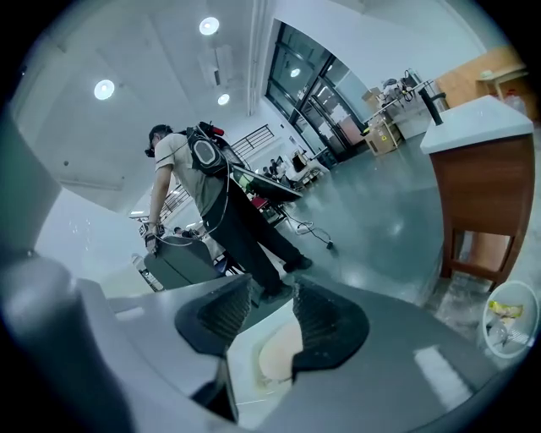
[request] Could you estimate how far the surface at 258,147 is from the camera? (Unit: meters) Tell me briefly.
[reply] It's roughly 5.82 m from the lens.
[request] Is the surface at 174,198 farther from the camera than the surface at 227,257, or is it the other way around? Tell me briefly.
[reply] The surface at 174,198 is further.
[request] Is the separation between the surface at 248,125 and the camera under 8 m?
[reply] Yes.
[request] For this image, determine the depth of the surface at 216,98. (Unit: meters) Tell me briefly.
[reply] Somewhere near 4.32 m.
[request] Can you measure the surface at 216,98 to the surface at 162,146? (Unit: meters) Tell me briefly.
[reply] Roughly 6.37 m in a straight line.
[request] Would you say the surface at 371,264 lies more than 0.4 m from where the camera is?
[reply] Yes.
